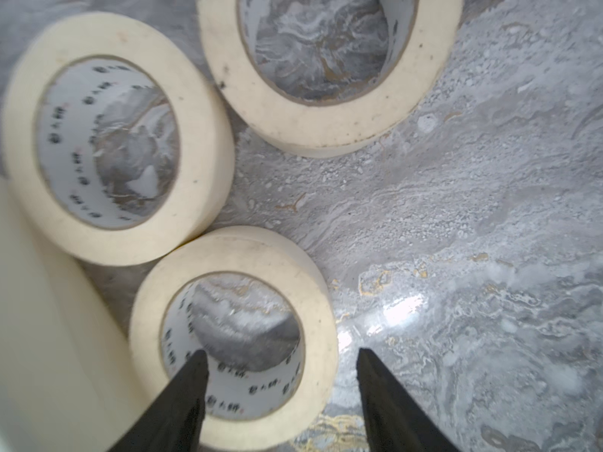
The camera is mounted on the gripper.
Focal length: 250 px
If I want the fingers aimed exactly at the roll near (117, 132), how do I shift them without going forward?
[A] 11.0 cm left / 6.3 cm down
[B] 11.0 cm right / 6.3 cm down
[C] 11.0 cm right / 6.3 cm up
[D] 11.0 cm left / 6.3 cm up
D

